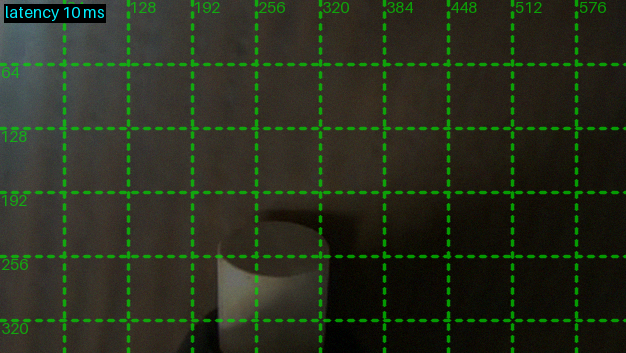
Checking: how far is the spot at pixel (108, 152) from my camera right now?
3.3 inches
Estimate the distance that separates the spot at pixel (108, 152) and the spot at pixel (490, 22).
2.3 inches
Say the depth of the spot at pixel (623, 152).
3.7 inches
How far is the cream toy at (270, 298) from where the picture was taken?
3.1 inches
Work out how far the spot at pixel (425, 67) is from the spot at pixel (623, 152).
1.4 inches
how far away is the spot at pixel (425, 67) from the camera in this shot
3.4 inches
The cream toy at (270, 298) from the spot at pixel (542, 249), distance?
1.9 inches
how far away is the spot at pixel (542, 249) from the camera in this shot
3.9 inches
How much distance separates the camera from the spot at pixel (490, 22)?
3.3 inches
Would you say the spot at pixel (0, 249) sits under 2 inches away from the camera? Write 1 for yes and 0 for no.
0
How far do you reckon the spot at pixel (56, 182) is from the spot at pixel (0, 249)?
0.6 inches
